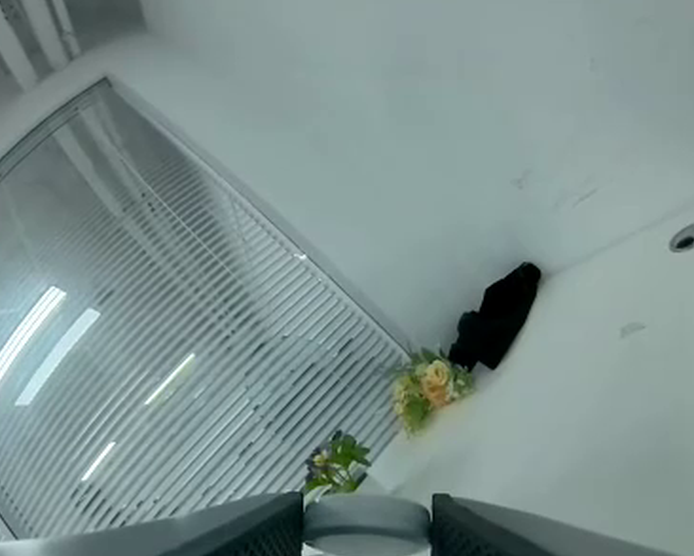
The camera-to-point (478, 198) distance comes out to 61.8 cm.
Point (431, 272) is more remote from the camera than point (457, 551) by 66.4 cm.
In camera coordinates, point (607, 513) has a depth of 11.0 cm.
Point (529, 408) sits 29.0 cm from the camera.
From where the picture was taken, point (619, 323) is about 26.9 cm away.
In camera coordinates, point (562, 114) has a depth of 39.2 cm.
